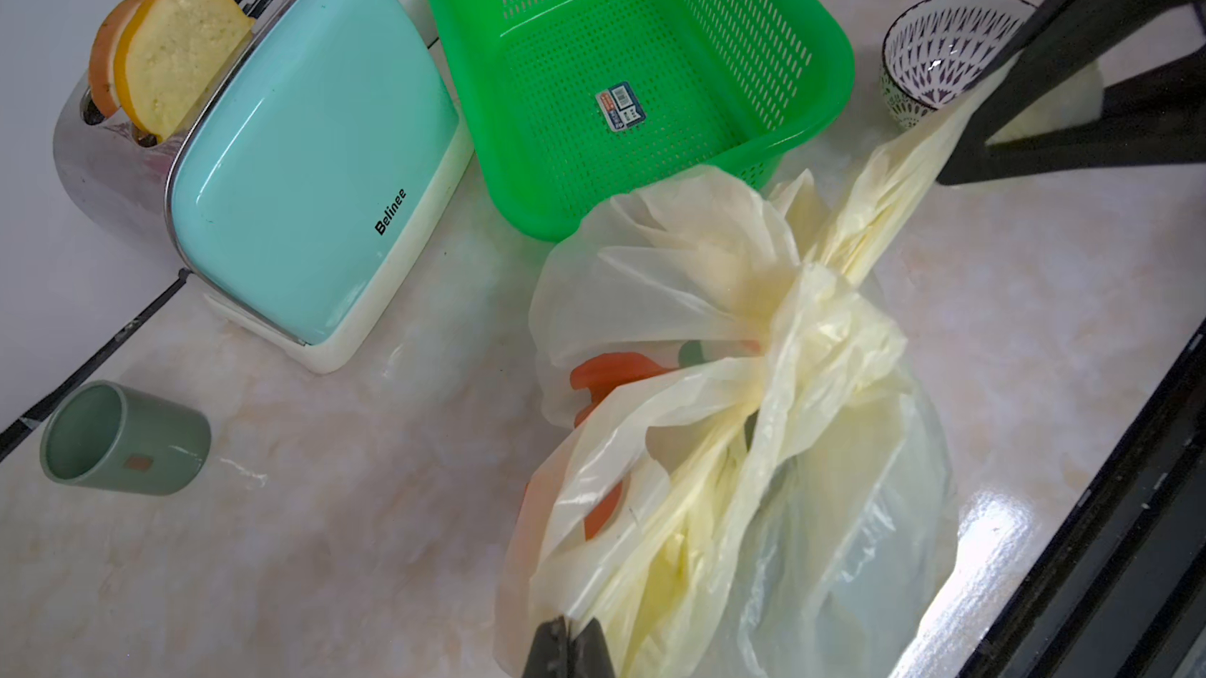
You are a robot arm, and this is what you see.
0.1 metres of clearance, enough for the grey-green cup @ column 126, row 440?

Yes.

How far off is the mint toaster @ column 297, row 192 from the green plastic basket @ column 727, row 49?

About 38.8 centimetres.

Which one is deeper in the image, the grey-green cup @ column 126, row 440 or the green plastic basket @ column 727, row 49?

The green plastic basket.

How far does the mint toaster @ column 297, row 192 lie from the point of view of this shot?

About 33.8 centimetres.

